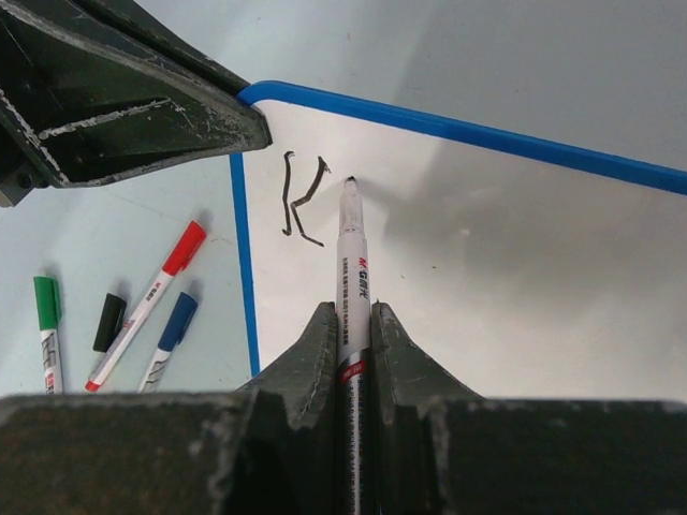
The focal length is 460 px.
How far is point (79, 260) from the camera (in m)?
0.35
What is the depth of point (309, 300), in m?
0.22
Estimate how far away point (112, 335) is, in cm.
33.5
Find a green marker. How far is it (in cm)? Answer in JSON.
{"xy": [43, 283], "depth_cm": 34.5}
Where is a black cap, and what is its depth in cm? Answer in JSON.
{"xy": [113, 308], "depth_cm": 33.5}
